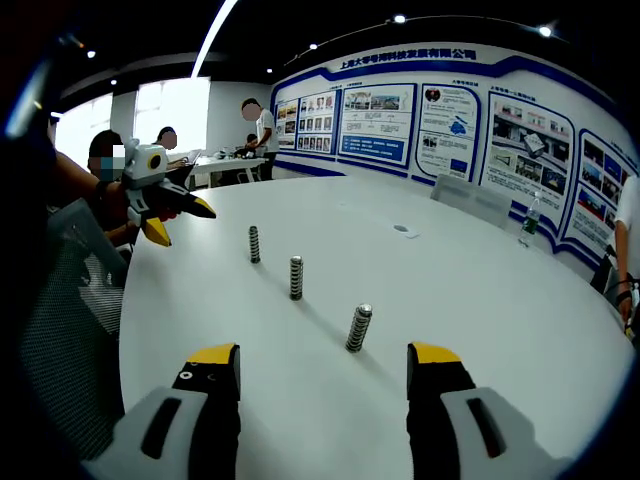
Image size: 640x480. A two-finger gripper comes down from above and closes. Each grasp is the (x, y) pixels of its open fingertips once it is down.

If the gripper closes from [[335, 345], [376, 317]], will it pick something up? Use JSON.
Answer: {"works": true}

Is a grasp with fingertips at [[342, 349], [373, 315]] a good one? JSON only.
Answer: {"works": true}

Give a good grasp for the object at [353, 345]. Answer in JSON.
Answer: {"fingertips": [[333, 335], [381, 327]]}

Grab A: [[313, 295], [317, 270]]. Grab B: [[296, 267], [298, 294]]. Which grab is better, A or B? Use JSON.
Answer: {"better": "B", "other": "misses"}

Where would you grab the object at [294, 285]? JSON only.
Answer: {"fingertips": [[278, 277], [315, 282]]}

